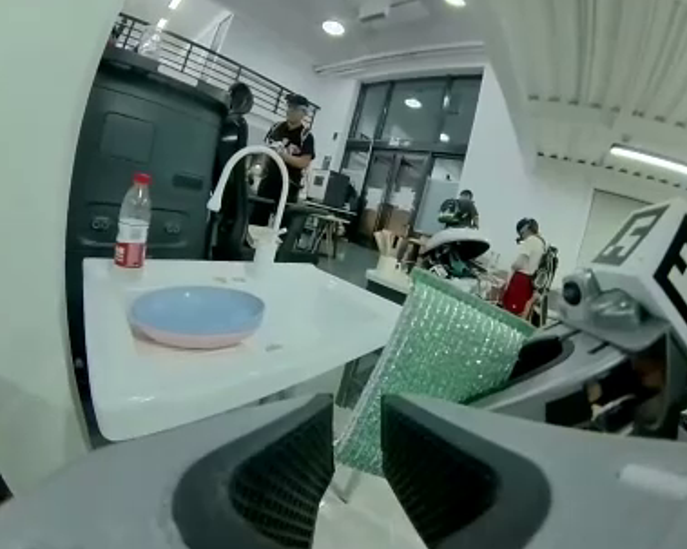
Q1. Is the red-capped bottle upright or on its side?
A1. Upright

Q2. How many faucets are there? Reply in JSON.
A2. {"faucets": 1}

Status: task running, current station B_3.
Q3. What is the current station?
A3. The current station is B_3.

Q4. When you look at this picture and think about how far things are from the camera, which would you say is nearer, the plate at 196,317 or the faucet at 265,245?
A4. plate

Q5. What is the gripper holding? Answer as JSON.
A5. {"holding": "green scrubber"}

